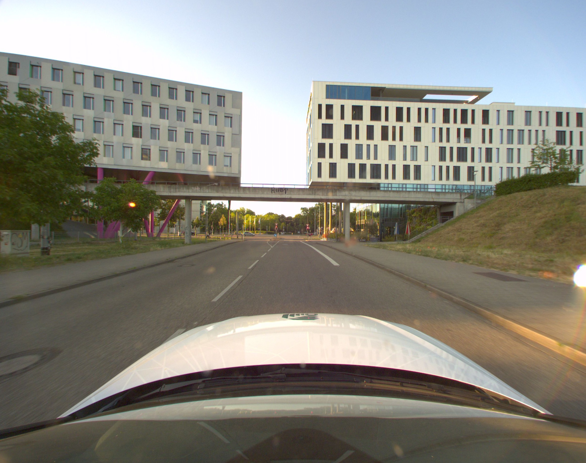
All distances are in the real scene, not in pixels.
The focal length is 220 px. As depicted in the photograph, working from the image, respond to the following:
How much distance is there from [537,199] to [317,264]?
892 inches

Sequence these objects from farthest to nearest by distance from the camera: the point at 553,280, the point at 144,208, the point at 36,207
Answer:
the point at 144,208
the point at 36,207
the point at 553,280

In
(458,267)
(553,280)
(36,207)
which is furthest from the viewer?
(36,207)

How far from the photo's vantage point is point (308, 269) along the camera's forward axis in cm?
887

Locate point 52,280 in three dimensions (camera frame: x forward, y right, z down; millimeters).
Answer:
(6708, -7488, 1513)

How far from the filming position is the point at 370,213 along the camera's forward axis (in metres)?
44.0

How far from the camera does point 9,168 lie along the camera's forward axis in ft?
30.1

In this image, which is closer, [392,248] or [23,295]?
[23,295]

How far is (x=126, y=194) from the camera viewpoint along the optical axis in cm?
1785

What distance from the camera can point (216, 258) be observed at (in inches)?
504

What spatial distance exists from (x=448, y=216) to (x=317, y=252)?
24.2 meters

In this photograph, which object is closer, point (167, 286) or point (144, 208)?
point (167, 286)

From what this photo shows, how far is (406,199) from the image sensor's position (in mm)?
27733

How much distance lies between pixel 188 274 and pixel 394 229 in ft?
124

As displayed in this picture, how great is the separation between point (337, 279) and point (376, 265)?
3315mm

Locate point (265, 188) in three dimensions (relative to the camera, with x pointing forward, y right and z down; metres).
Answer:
(26.94, -3.90, -5.09)

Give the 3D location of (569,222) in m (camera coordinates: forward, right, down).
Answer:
(14.32, 17.79, -0.52)

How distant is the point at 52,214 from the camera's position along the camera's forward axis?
37.9ft

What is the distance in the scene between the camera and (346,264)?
9845 mm

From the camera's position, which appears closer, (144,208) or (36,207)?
(36,207)

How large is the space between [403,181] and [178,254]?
1504 inches

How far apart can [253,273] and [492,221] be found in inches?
881

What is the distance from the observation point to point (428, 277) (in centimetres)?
636
